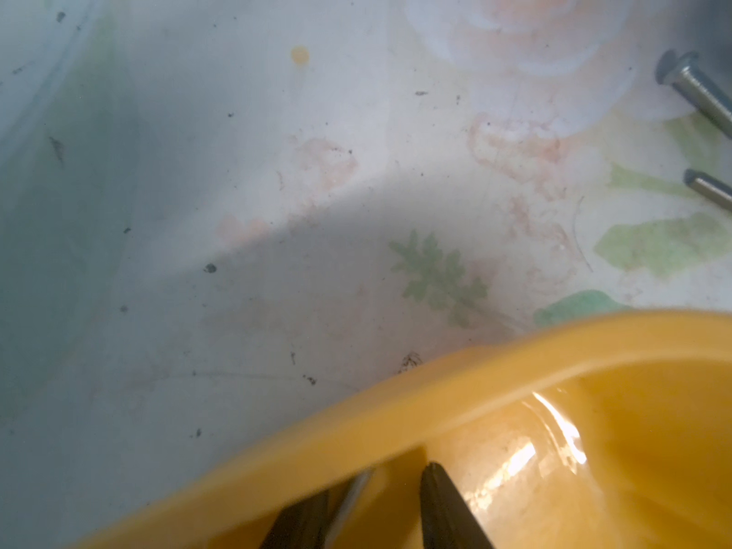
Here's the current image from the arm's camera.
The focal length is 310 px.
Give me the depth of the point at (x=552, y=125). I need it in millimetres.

Roughly 102mm.

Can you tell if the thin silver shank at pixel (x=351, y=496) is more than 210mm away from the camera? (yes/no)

No.

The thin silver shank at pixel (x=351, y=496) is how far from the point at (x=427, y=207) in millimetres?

Roughly 87mm.

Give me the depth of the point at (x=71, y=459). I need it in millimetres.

Roughly 94mm.

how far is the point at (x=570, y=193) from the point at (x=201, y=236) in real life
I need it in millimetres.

Roughly 120mm.

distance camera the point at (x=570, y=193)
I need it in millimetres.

Roughly 101mm.

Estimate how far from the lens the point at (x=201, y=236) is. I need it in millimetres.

Roughly 99mm.

